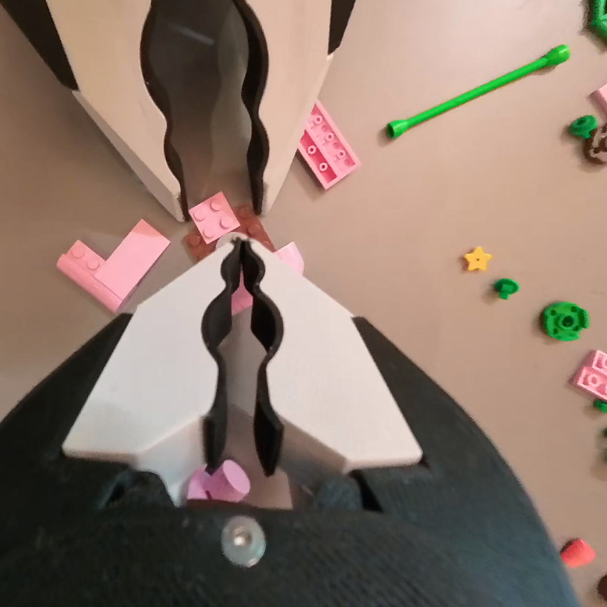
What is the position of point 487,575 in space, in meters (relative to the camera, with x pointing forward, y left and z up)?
(0.054, -0.022, -0.033)

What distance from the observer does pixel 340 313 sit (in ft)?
0.33

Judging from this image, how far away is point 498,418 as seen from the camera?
0.19m

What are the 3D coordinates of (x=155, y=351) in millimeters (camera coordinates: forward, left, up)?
(81, 33, -10)

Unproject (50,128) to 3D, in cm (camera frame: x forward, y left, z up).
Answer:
(14.3, 10.8, 7.5)

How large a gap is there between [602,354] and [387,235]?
0.10 m

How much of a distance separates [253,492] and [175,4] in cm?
21.5

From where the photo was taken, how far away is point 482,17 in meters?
0.15

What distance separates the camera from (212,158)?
15.3cm

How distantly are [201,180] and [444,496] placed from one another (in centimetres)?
13.7

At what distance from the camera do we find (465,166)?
0.16 m

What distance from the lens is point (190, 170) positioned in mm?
153

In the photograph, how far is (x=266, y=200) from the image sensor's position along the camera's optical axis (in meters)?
0.14

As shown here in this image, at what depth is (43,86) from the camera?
139 millimetres

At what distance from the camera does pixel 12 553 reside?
4.8 cm

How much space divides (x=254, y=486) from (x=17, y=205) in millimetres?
167

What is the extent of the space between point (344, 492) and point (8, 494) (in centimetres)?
5.1
